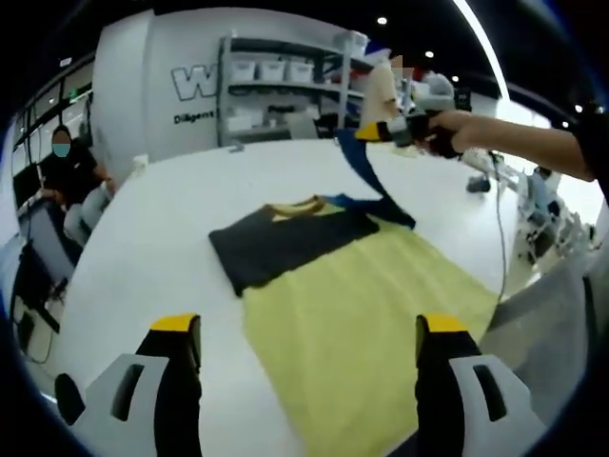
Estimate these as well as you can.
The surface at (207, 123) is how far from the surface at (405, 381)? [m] Approximately 2.832 metres.
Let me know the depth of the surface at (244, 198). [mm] It's roughly 462 millimetres from the lens.
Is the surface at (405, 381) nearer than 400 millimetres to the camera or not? Yes
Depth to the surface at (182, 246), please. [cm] Approximately 30.6 centimetres.
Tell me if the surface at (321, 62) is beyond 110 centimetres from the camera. Yes
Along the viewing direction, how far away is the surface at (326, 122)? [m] Estimated at 2.550 metres.
